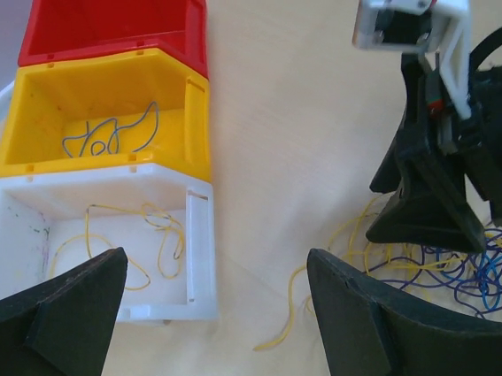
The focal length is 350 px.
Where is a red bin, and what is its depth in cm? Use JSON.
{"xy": [65, 30], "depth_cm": 39.2}
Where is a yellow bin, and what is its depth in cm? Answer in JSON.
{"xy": [129, 108], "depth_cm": 37.7}
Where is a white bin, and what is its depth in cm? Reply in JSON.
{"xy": [34, 212], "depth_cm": 32.5}
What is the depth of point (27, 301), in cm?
8.8
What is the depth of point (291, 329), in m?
0.297
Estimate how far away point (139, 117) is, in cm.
38.6
